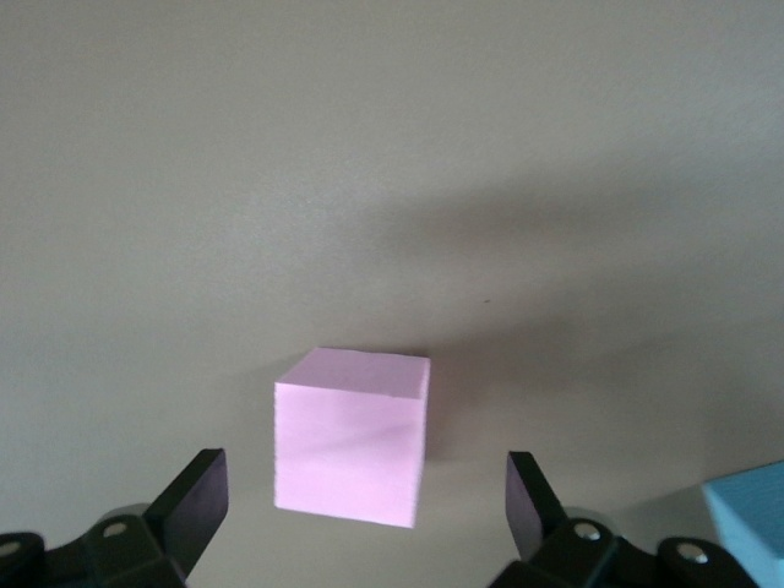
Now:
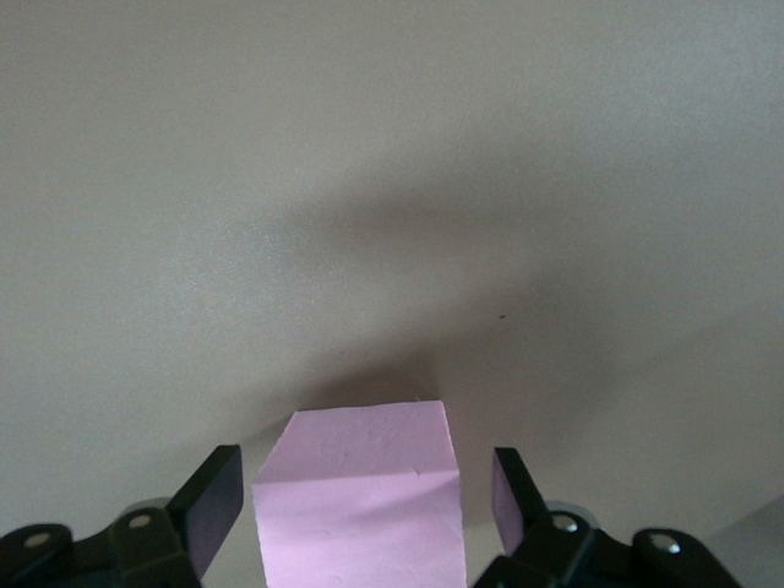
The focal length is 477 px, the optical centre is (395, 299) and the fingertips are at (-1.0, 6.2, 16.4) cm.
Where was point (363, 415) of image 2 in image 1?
[365, 358]
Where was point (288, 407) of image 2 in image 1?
[309, 344]
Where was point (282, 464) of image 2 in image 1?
[300, 375]
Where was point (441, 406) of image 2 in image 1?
[427, 361]
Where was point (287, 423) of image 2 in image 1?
[308, 353]
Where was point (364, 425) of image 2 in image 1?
[364, 363]
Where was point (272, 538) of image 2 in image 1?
[284, 424]
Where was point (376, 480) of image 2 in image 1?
[362, 396]
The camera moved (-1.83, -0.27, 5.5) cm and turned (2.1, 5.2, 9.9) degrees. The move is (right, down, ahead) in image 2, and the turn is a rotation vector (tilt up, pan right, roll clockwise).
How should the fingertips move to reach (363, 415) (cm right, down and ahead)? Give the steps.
In image 1: (365, 358)
Lens distortion: small
Without the rotation = (365, 358) rotated by (-2.1, -5.2, -9.9) degrees = (333, 384)
Disparity in y = 384 − 415 = -31 px
Pixels from centre = 384 − 299 = 85 px
Depth = (focal length × move down − pixels from centre × move ahead) ÷ disparity = (477 × (-0.27) − 85 × 5.5) ÷ (-31) = (-128.79 − 467.5) ÷ (-31) = -596.29 ÷ (-31) = 19.2 cm
Right of the camera = (x − centre x) × depth ÷ focal length = (363 − 395) × 19.2 ÷ 477 = -1.3 cm
Down from the camera = (y − centre y) × depth ÷ focal length = (415 − 299) × 19.2 ÷ 477 = 4.7 cm
Offset = (right, down, depth) − fingertips = (-1.3, 4.7, 19.2) − (-1.0, 6.2, 16.4) = (-0.3, -1.5, 2.8) cm
Would the fingertips close on that exact spot? no
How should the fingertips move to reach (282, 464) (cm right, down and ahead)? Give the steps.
In image 1: (300, 375)
Lens distortion: small
Without the rotation = (300, 375) rotated by (-2.1, -5.2, -9.9) degrees = (270, 414)
Disparity in y = 414 − 464 = -50 px
Pixels from centre = 414 − 299 = 115 px
Depth = (focal length × move down − pixels from centre × move ahead) ÷ disparity = (477 × (-0.27) − 115 × 5.5) ÷ (-50) = (-128.79 − 632.5) ÷ (-50) = -761.29 ÷ (-50) = 15.2 cm
Right of the camera = (x − centre x) × depth ÷ focal length = (282 − 395) × 15.2 ÷ 477 = -3.6 cm
Down from the camera = (y − centre y) × depth ÷ focal length = (464 − 299) × 15.2 ÷ 477 = 5.3 cm
Offset = (right, down, depth) − fingertips = (-3.6, 5.3, 15.2) − (-1.0, 6.2, 16.4) = (-2.6, -0.9, -1.2) cm
Would the fingertips close on that exact spot? maybe
